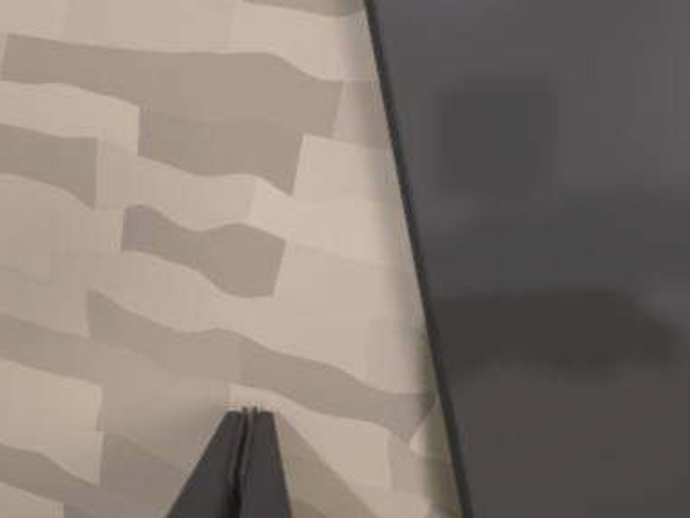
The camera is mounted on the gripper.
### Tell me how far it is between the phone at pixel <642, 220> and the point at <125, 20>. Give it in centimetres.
9 cm

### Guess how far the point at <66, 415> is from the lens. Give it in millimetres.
114 mm

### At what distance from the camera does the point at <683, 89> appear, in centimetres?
7 cm

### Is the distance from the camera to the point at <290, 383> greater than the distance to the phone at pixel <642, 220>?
yes

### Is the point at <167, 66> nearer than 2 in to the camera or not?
no

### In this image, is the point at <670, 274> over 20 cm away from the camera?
no

